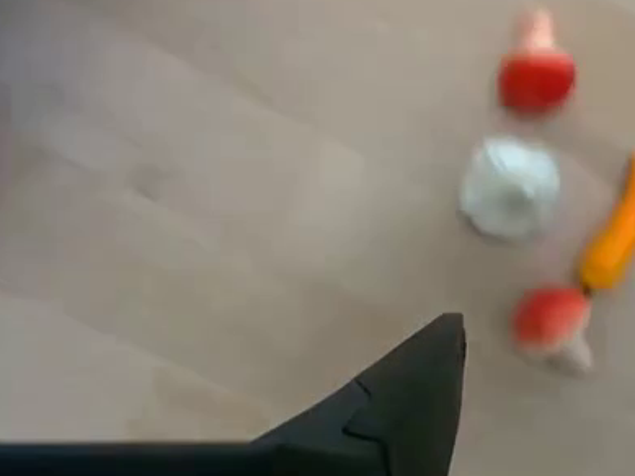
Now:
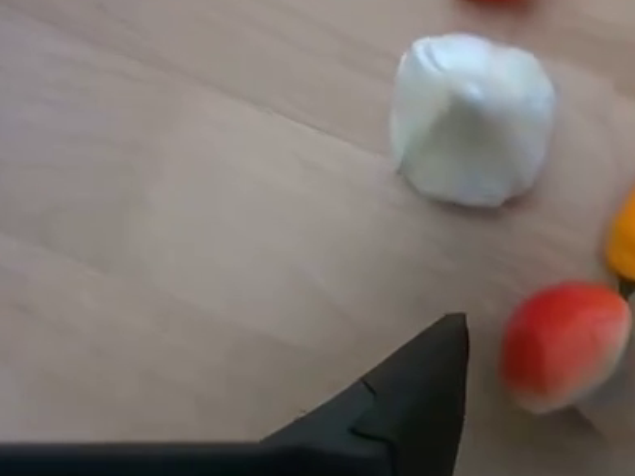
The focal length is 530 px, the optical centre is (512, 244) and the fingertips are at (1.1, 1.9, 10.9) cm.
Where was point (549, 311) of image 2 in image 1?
[546, 301]
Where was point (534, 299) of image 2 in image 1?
[536, 294]
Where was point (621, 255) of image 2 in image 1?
[586, 273]
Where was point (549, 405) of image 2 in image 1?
[543, 352]
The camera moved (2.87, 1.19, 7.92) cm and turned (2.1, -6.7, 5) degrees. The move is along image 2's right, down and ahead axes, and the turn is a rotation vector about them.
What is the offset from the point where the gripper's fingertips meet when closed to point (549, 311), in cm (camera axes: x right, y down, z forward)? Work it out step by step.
Match in image 1: (546, 301)
Lens distortion: small
Without the rotation = (546, 301) rotated by (-2.1, 6.7, -5) degrees = (615, 316)
Shift in x = 615 - 549 = 66 px
Pixels from centre = 615 - 512 = 103 px
Depth = (focal length × move right - pixels from centre × move ahead) / shift = (530 × 2.87 - 103 × 7.92) / 66 = (1521.1 - 815.76) / 66 = 705.34 / 66 = 10.7 cm
Right of the camera = (x - centre x) × depth / focal length = (549 - 512) × 10.7 / 530 = 0.7 cm
Down from the camera = (y - centre y) × depth / focal length = (311 - 244) × 10.7 / 530 = 1.4 cm
From the fingertips = (right, down, depth) - fingertips = (0.7, 1.4, 10.7) - (1.1, 1.9, 10.9) = (-0.4, -0.5, -0.2) cm
If I closed now, would that point be between the fingertips? yes
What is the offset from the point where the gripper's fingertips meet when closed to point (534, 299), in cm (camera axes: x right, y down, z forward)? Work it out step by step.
Match in image 1: (536, 294)
Lens distortion: small
Without the rotation = (536, 294) rotated by (-2.1, 6.7, -5) degrees = (604, 309)
Shift in x = 604 - 534 = 70 px
Pixels from centre = 604 - 512 = 92 px
Depth = (focal length × move right - pixels from centre × move ahead) / shift = (530 × 2.87 - 92 × 7.92) / 70 = (1521.1 - 728.64) / 70 = 792.46 / 70 = 11.3 cm
Right of the camera = (x - centre x) × depth / focal length = (534 - 512) × 11.3 / 530 = 0.5 cm
Down from the camera = (y - centre y) × depth / focal length = (299 - 244) × 11.3 / 530 = 1.2 cm
From the fingertips = (right, down, depth) - fingertips = (0.5, 1.2, 11.3) - (1.1, 1.9, 10.9) = (-0.6, -0.7, 0.4) cm
If I closed now, would that point be between the fingertips? maybe
